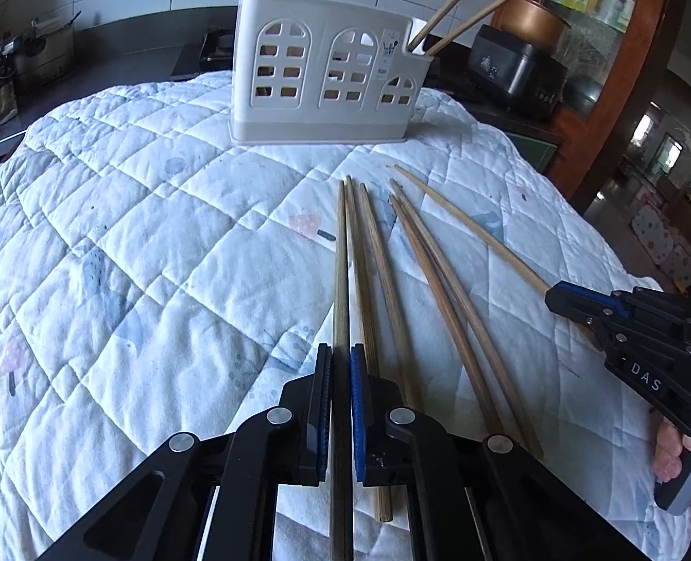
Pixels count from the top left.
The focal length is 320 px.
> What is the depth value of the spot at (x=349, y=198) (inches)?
9.2 inches.
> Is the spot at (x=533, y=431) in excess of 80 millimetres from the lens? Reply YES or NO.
YES.
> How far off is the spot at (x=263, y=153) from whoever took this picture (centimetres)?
25.9 centimetres.
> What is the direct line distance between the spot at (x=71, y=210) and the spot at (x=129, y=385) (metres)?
0.160 metres.
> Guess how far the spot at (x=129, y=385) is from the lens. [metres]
0.118 metres.
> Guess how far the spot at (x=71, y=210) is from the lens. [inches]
6.8 inches.
